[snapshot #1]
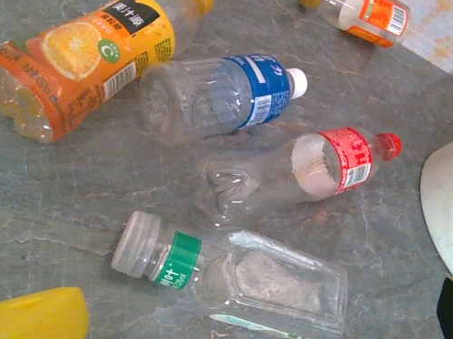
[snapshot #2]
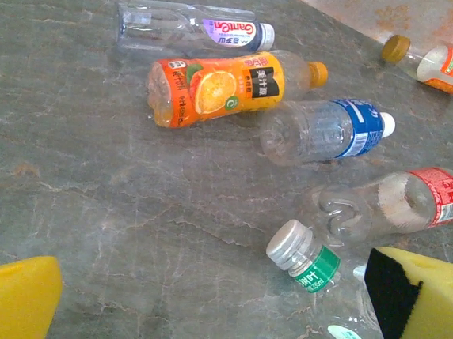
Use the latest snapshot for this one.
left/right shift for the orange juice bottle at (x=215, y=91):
2 millimeters right.
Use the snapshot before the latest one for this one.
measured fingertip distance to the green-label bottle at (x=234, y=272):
140 millimeters.
